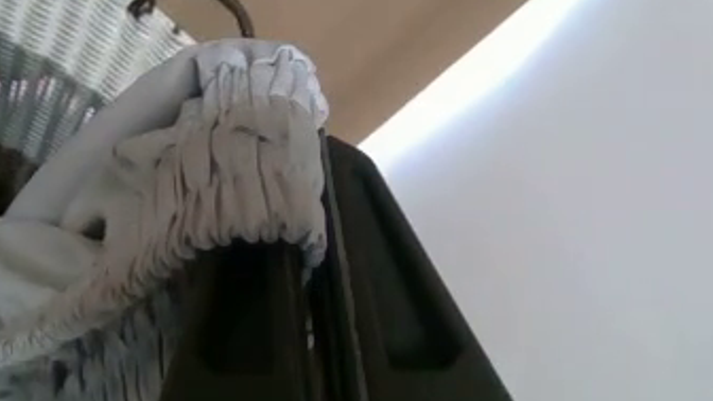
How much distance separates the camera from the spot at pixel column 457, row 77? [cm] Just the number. 101.2
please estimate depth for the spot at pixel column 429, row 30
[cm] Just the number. 101.1
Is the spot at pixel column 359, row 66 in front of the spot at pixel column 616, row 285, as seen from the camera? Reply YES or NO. NO
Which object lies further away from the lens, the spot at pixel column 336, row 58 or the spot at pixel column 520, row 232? spot at pixel column 336, row 58
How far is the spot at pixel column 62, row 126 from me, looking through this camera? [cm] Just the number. 73.4
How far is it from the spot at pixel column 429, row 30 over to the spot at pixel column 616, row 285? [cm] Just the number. 42.5
